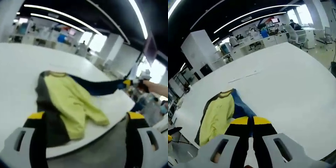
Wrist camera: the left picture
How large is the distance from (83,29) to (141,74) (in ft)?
21.14

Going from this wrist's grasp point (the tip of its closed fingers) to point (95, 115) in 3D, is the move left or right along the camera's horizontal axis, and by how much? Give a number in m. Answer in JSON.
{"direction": "right", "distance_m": 0.050}

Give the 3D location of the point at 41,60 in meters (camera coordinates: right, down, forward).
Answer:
(-0.364, -0.198, 0.539)

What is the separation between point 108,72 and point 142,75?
157.61 inches

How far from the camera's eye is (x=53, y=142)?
154 mm

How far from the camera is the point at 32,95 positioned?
0.845ft

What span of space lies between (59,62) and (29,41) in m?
1.90

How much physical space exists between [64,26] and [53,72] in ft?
20.06

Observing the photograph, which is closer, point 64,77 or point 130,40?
point 64,77

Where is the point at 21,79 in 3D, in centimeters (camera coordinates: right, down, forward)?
(-31.8, -2.0, 28.0)

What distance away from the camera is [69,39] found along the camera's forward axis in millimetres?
4568

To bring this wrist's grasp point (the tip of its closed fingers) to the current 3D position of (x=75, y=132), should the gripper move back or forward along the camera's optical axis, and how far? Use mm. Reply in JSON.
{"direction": "forward", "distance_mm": 78}

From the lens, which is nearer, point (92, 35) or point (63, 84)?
point (63, 84)

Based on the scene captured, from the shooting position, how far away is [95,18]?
2904mm

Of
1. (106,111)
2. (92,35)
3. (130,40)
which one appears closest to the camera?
(106,111)

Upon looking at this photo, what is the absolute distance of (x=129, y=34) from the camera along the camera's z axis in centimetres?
281.4

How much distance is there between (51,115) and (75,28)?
6477mm

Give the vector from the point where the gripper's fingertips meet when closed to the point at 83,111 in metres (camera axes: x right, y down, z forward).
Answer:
(-0.002, 0.066, 0.164)

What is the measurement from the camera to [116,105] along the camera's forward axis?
1.579 feet

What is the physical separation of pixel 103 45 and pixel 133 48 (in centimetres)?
209.2

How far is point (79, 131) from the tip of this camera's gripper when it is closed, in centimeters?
13.2

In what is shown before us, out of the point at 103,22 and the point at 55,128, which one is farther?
the point at 103,22

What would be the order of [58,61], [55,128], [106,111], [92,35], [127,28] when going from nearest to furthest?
1. [55,128]
2. [106,111]
3. [58,61]
4. [127,28]
5. [92,35]

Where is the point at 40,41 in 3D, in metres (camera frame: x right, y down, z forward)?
(-2.712, -2.617, 3.465)

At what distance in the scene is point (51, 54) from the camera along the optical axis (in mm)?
751

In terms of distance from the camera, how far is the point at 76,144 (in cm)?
18.2

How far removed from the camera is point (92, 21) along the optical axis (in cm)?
345.6
